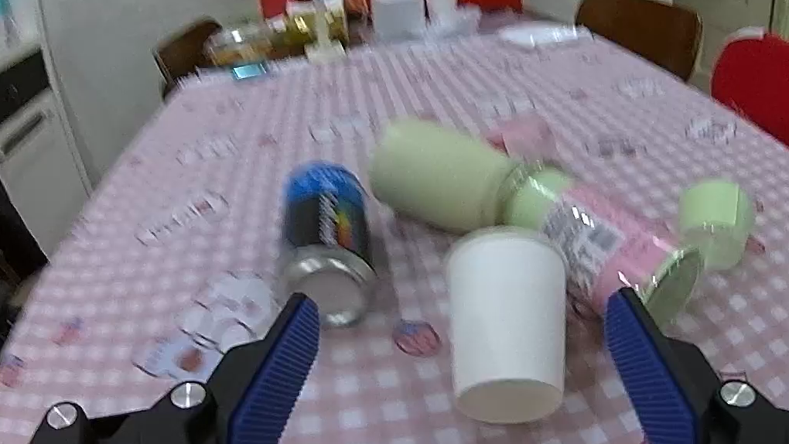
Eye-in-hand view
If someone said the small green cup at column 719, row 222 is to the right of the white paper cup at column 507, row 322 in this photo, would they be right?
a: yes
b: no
a
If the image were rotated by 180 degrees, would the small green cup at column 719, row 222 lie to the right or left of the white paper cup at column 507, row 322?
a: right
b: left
b
